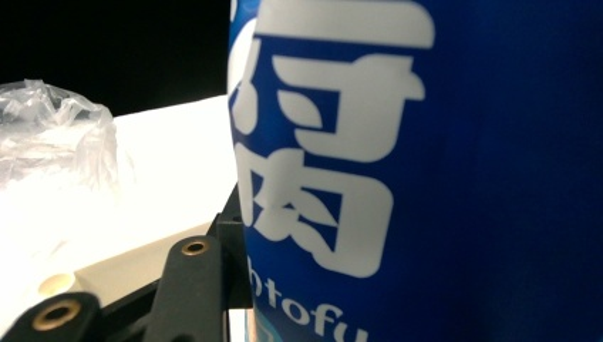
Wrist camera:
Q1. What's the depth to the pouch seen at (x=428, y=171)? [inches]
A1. The camera is separated from the pouch seen at (x=428, y=171) by 1.7 inches.

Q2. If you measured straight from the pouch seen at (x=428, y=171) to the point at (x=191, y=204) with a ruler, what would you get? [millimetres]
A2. The vector from the pouch seen at (x=428, y=171) to the point at (x=191, y=204) has a length of 346 millimetres.

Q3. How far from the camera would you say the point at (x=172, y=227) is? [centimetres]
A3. Seen from the camera, the point at (x=172, y=227) lies at a depth of 32.5 centimetres.

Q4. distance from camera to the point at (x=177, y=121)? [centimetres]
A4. The depth of the point at (x=177, y=121) is 51.4 centimetres.

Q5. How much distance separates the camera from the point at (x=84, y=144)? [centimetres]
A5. The camera sees the point at (x=84, y=144) at a depth of 28.7 centimetres.

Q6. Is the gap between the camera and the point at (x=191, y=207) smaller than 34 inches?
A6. yes

